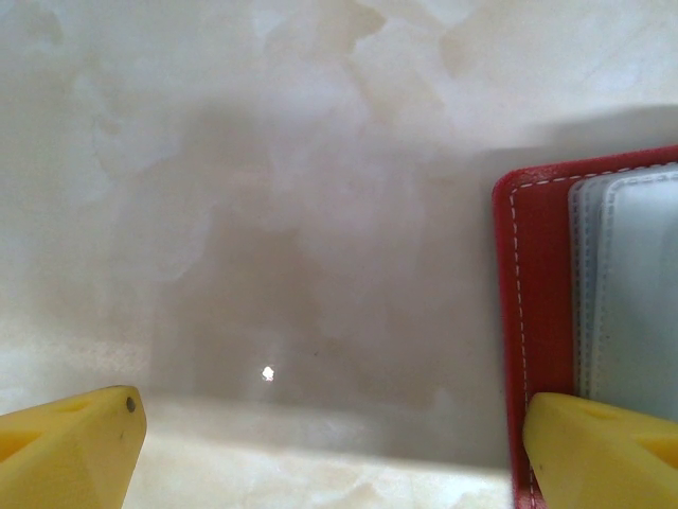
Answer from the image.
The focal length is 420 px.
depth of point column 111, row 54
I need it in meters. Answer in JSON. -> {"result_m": 0.089}
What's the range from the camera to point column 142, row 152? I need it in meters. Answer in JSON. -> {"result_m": 0.093}
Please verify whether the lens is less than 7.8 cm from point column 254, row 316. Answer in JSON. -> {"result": false}
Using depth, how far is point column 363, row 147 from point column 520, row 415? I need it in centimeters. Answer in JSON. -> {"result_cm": 7.0}
